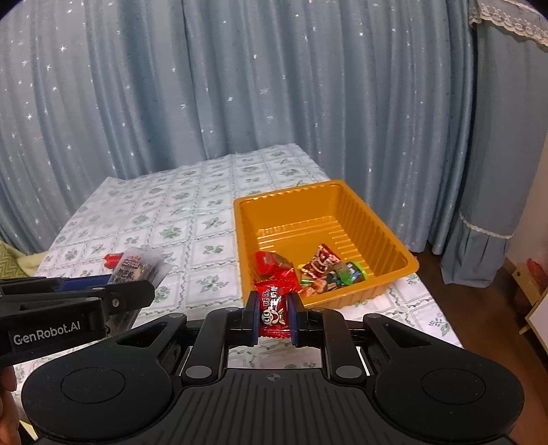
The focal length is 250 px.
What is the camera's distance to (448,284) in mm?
1191

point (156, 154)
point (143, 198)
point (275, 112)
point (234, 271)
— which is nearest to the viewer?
point (234, 271)

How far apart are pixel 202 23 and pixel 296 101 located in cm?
46.4

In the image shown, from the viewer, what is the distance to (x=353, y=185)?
1.10 m

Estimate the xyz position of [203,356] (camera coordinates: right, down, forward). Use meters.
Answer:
(-0.019, 0.033, 0.064)

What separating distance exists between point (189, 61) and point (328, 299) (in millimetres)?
866

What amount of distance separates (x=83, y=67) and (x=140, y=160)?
47.9 cm

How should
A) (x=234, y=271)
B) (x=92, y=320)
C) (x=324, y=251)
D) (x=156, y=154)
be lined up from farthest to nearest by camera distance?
(x=156, y=154) > (x=234, y=271) > (x=324, y=251) > (x=92, y=320)

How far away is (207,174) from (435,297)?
1249mm

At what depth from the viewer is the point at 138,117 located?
80.5 cm

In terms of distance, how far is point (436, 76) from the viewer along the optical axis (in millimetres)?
817

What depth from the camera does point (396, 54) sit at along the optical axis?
0.79 metres

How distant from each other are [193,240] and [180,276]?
0.10m

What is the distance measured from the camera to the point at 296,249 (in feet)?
1.45

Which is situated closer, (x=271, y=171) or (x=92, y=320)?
(x=92, y=320)

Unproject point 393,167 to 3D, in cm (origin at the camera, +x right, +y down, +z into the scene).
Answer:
(60.1, -34.8, 114.9)

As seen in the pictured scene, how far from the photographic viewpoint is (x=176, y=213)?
591 mm

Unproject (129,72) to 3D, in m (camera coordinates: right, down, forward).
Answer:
(-0.521, -0.603, 0.689)

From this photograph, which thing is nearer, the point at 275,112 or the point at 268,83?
the point at 268,83

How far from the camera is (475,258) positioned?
1.03 m

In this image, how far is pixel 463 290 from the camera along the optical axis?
113.7 cm

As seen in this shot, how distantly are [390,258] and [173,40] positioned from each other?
883mm

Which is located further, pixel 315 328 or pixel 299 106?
pixel 299 106
